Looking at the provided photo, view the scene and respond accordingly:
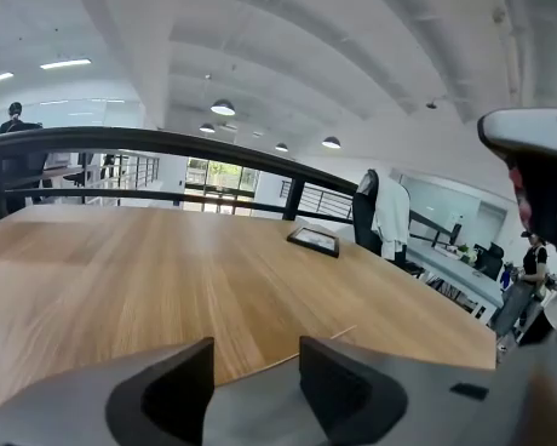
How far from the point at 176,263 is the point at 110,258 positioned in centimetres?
10.9

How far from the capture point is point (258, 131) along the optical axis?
622.6cm

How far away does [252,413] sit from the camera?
0.295 feet

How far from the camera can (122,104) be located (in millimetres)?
3038

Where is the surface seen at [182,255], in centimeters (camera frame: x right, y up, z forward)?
(-17.1, -5.5, 29.4)

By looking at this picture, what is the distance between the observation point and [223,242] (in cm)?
39.5

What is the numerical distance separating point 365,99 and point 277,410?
565.9cm

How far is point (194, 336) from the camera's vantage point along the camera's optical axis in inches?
5.75

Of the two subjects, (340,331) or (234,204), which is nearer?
(340,331)

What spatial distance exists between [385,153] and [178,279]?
590.5 centimetres

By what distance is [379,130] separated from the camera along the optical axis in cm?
469.7

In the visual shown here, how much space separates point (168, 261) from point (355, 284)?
1.187 feet

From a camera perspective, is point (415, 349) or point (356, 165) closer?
point (415, 349)

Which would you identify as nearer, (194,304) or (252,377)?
(252,377)

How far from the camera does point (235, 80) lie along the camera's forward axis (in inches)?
162.33

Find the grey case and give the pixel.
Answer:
(259,439)

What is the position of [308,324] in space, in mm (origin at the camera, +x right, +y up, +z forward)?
(40, -126, 209)

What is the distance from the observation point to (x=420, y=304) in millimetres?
336
